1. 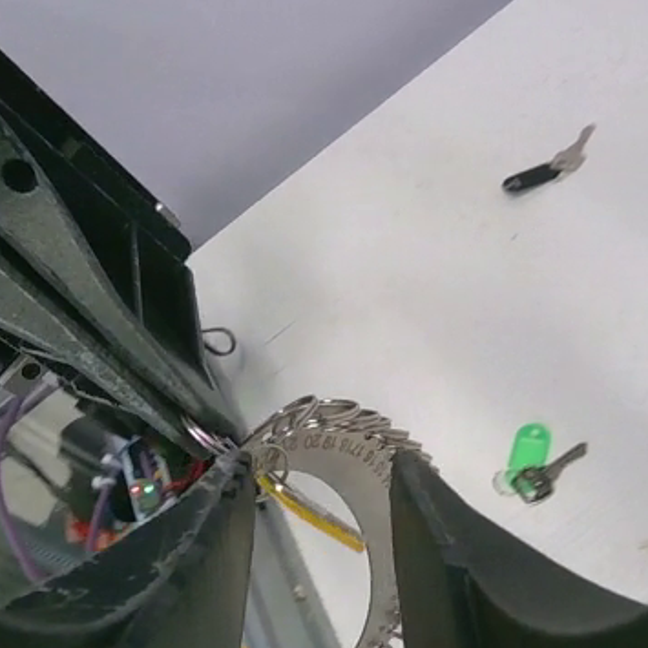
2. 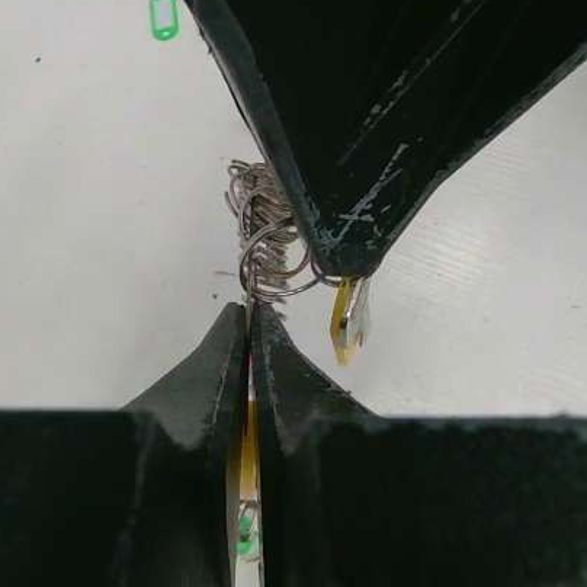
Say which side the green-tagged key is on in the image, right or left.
Left.
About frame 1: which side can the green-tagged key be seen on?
Right.
